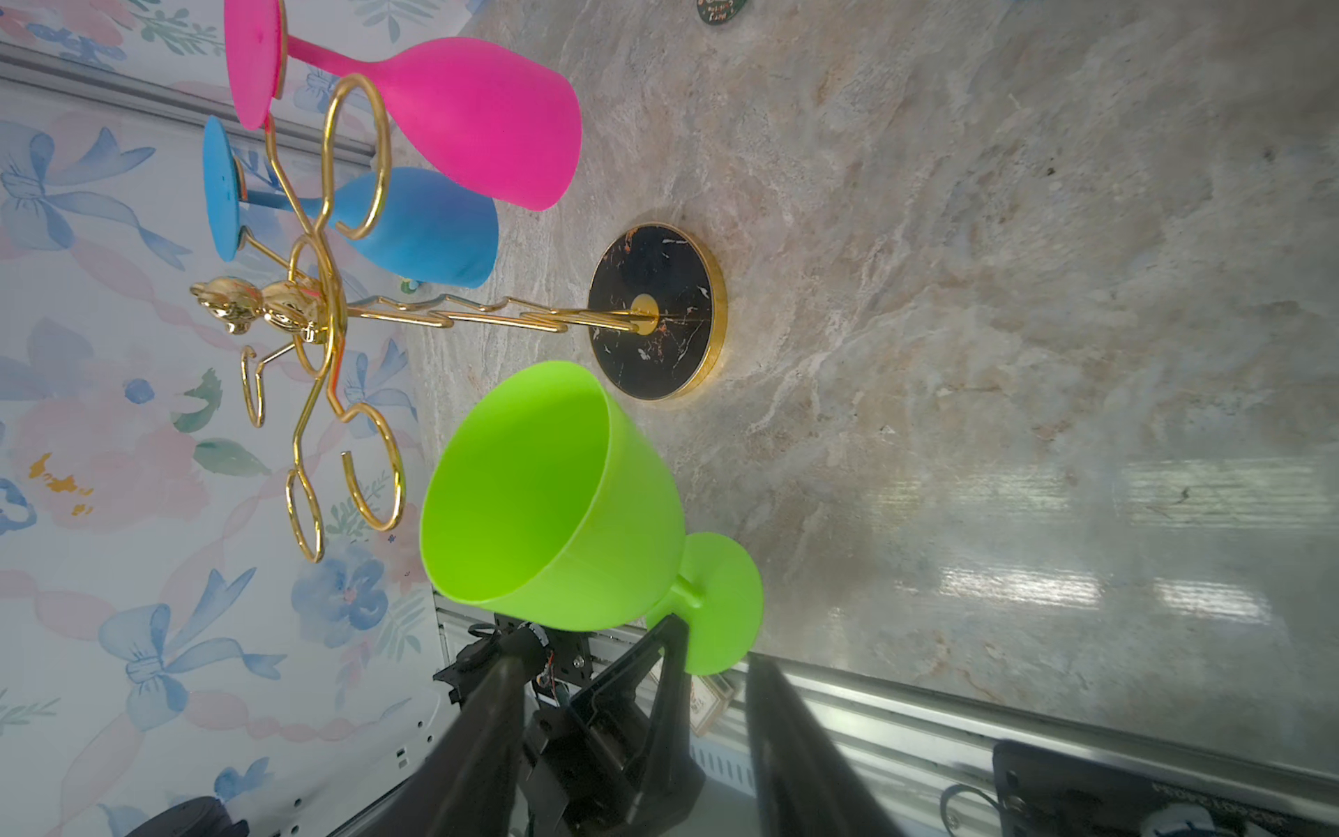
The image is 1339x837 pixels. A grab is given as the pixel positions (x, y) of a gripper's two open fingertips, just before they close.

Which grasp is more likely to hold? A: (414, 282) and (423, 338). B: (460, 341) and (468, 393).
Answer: A

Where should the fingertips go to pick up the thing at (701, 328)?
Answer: [[402, 276], [405, 337]]

